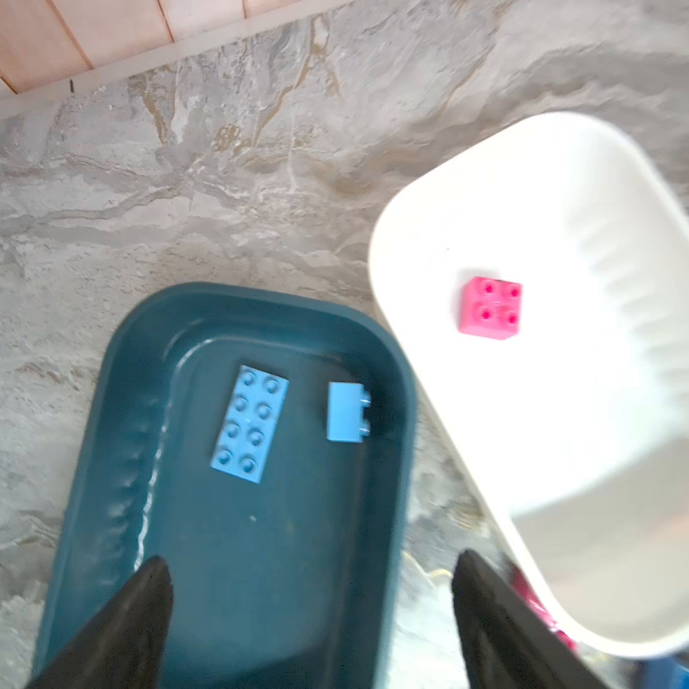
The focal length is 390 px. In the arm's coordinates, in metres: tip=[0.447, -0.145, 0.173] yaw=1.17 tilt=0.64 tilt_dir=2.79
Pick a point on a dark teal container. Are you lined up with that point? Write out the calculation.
Dark teal container: pixel (295, 524)
Going straight down, the gripper lands at: (314, 486)
Gap right in the image: about -0.012 m
Gap up in the image: about -0.023 m
Image right, in the arm's axes = (cos(yaw), sin(yaw)) = (cos(1.17), sin(1.17)) = (0.390, 0.921)
Image up, in the arm's axes = (-sin(yaw), cos(yaw)) = (-0.921, 0.390)
Move = gap right * image right + gap up * image up = -0.012 * (0.390, 0.921) + (-0.023) * (-0.921, 0.390) = (0.017, -0.020) m
New position = tip + move = (0.447, -0.145) + (0.017, -0.020) = (0.464, -0.165) m
Length of the move = sqrt(0.017^2 + (-0.020)^2) = 0.026 m
Lined up (within 0.02 m)? 0.026 >= 0.02, so no
